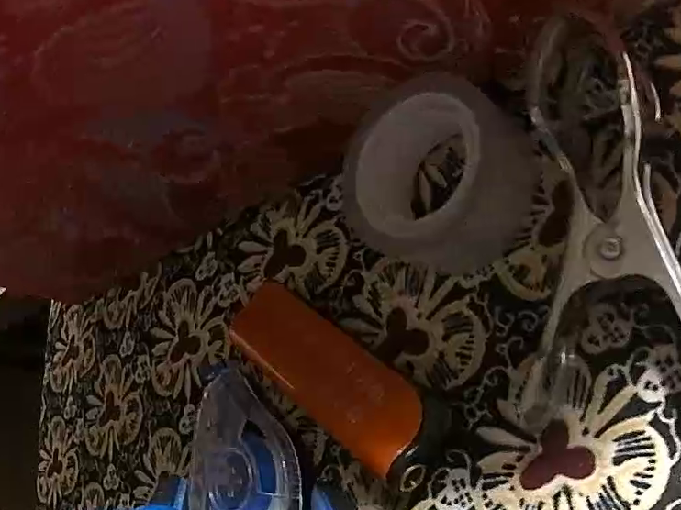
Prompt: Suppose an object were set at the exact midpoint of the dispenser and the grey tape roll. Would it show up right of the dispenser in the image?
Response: yes

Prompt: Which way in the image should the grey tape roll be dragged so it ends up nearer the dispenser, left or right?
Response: left

